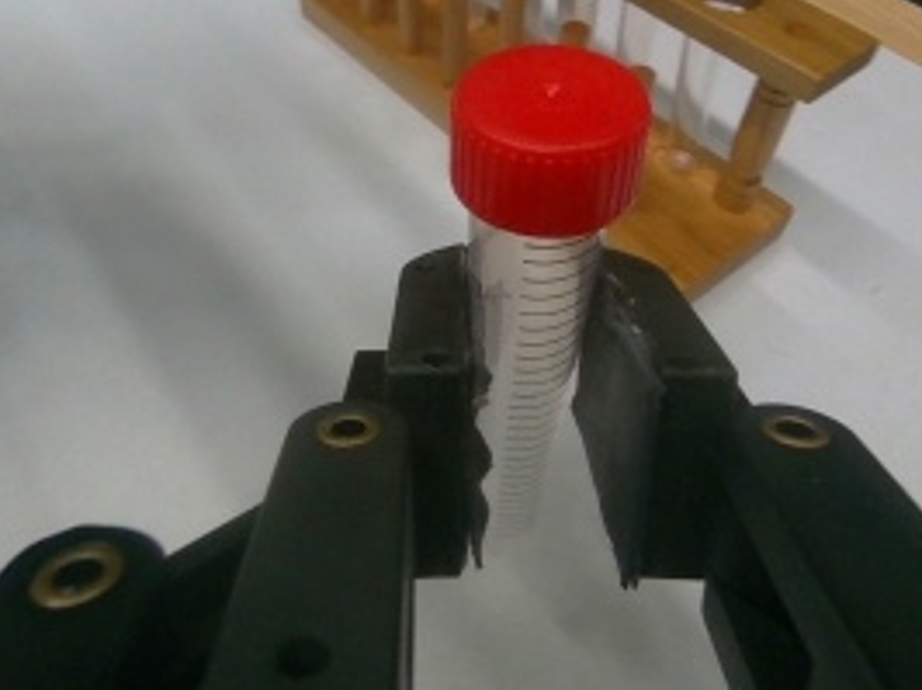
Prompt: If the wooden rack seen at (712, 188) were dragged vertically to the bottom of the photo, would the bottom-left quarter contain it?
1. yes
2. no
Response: 2.

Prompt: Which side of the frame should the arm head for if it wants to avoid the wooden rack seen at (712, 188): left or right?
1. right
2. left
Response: 2.

